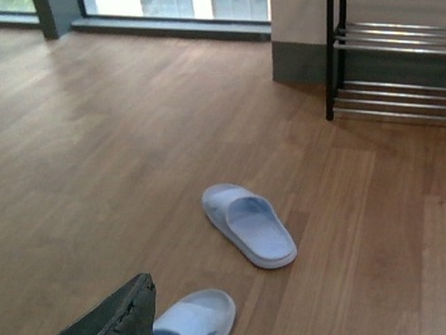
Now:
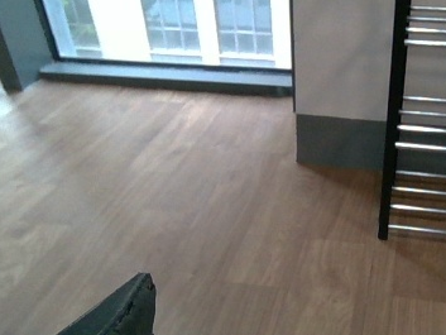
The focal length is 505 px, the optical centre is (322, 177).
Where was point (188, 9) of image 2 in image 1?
[186, 4]
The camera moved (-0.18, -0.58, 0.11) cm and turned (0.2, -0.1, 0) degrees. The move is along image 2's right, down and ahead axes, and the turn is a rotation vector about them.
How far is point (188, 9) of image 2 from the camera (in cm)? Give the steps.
In image 1: (186, 4)
Lens distortion: small
Without the rotation = (186, 4) rotated by (-0.2, 0.1, 0) degrees = (187, 6)
Disparity in y = 6 - 9 = -3 px, too small to triangulate
Estimated depth ≈ 163.4 cm
